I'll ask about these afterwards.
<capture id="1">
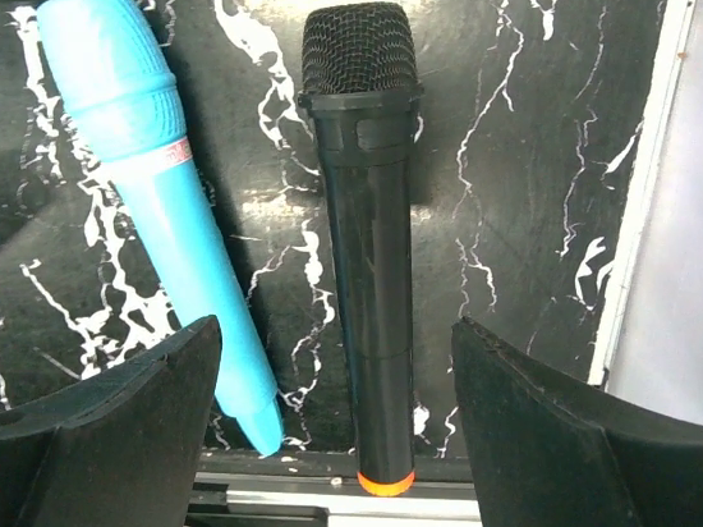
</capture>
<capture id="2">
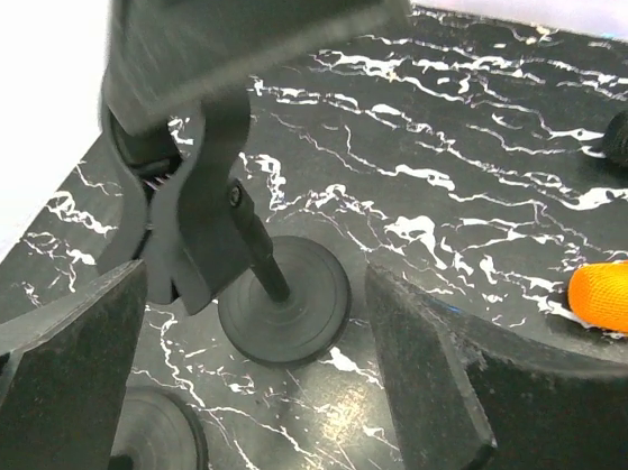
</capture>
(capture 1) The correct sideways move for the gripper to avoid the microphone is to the right.
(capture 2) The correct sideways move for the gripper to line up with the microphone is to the right.
